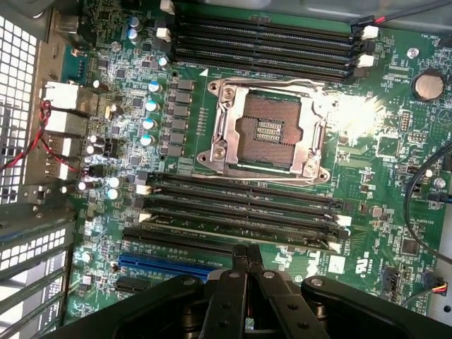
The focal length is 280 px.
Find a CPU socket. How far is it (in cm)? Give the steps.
Position in the image: (270, 123)
Edge pixels: (214, 129), (324, 133)
Span in the image = sqrt((324 - 214)^2 + (133 - 129)^2) = 110 px
Actual span: about 8.3 cm
Depth = focal length * actual span / span in the image = 280 * 8.3 / 110 = 21.1 cm
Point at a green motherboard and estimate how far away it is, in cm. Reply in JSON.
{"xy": [383, 132], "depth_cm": 20.9}
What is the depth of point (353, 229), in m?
0.213
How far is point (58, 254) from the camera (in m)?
0.208
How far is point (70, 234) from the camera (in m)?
0.218
